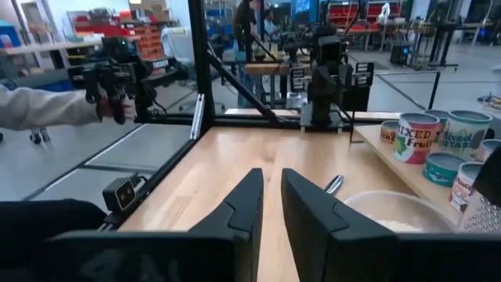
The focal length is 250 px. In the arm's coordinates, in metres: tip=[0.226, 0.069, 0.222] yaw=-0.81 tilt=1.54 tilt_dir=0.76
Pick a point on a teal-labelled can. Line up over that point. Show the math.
Teal-labelled can: pixel (442, 164)
Where the gripper would land: below the image
Error right in the image ≈ 0.308 m
Error up in the image ≈ 0.280 m
Image right, in the arm's axes = (cos(yaw), sin(yaw)) = (cos(-0.81), sin(-0.81)) = (0.689, -0.724)
Image up, in the arm's axes = (-sin(yaw), cos(yaw)) = (0.724, 0.689)
Move = error right × image right + error up × image up = 0.308 × (0.689, -0.724) + 0.280 × (0.724, 0.689) = (0.415, -0.030) m
Goal = tip + move = (0.226, 0.069) + (0.415, -0.030) = (0.641, 0.039) m
Distance to move = √(0.415² + (-0.030)²) = 0.416 m
Lined up before the move (within 0.02 m)? 0.416 ≥ 0.02, so no
